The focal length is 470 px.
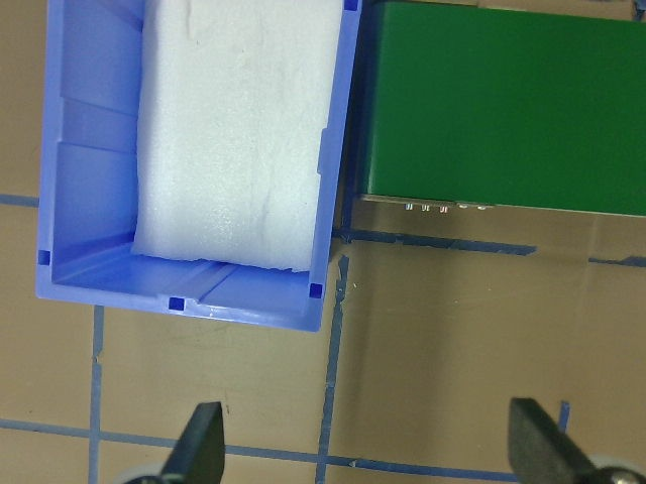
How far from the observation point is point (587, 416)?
1.558 feet

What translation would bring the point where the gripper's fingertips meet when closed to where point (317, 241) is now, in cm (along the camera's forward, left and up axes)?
(15.7, 1.8, 5.9)

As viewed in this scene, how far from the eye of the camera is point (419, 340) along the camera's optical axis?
466 mm

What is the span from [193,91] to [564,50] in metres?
0.303

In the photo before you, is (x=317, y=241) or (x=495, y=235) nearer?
(x=317, y=241)

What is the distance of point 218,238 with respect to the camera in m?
0.423

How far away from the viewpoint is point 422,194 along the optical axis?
0.373 meters

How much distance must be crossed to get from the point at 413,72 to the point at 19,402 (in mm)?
503

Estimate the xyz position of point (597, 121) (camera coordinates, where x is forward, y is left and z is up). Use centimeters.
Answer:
(36.5, -21.2, 9.6)

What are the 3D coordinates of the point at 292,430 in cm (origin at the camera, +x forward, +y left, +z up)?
(48.2, 3.5, -19.2)

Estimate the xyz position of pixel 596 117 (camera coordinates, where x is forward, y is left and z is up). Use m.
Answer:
(0.364, -0.211, 0.099)

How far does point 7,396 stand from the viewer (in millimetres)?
484

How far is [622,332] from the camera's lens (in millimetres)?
462

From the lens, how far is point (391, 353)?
0.469 meters

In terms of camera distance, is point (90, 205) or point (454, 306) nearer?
point (90, 205)

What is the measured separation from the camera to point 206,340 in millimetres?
470

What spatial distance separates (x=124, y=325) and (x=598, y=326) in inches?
18.54

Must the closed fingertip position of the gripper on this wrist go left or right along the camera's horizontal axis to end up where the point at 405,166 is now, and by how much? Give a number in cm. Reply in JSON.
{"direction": "right", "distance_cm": 5.0}

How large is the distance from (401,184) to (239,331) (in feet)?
0.726

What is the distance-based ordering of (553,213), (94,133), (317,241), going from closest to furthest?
(317,241) → (94,133) → (553,213)

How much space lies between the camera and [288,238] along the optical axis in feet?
1.386

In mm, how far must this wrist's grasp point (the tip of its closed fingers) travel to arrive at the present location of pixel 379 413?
341

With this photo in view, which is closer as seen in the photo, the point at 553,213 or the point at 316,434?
the point at 553,213

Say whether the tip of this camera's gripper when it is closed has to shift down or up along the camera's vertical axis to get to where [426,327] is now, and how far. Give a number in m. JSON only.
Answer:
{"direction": "down", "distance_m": 0.025}

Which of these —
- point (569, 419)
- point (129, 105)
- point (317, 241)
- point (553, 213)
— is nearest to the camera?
point (317, 241)

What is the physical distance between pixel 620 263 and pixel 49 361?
1.892 feet

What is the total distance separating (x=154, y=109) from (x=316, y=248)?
20.8cm
